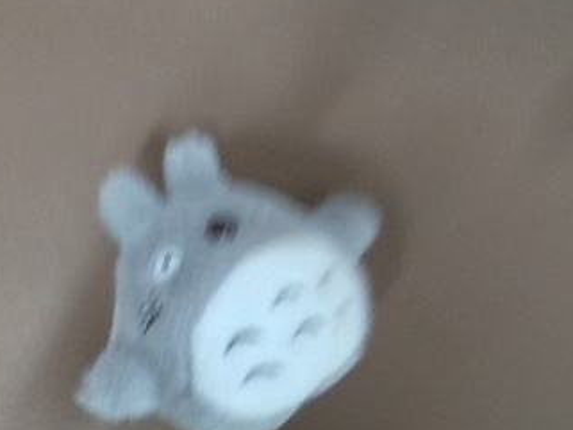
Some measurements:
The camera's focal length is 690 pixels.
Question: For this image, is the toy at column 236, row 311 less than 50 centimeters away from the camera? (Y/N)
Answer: Y

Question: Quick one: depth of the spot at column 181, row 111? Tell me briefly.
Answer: It's roughly 26.7 centimeters from the lens.

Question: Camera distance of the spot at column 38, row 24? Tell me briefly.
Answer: Around 26.1 centimeters.

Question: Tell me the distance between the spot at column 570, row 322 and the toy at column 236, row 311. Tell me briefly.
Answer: It comes to 15.0 centimeters.

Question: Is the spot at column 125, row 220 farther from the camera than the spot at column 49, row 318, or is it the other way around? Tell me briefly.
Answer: That would be the spot at column 49, row 318.

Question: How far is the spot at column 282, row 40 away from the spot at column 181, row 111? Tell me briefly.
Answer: Close to 4.7 centimeters.

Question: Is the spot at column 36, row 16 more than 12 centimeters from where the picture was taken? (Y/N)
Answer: Y

